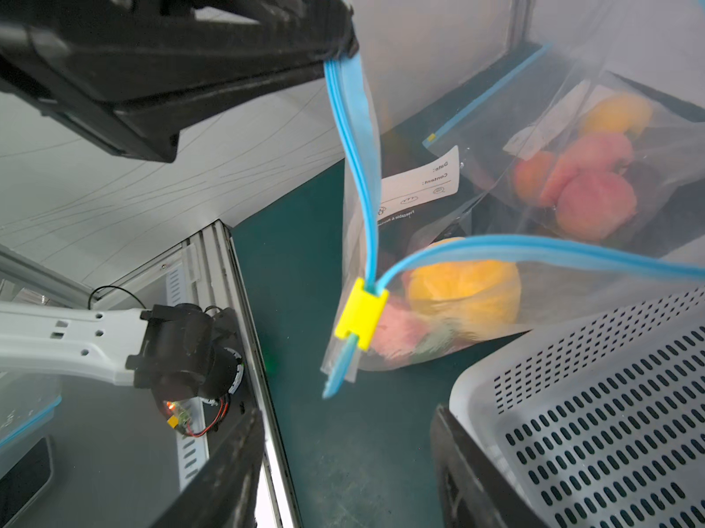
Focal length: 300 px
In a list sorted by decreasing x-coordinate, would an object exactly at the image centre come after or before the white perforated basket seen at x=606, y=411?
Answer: after
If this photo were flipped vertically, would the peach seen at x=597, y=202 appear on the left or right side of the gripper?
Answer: right
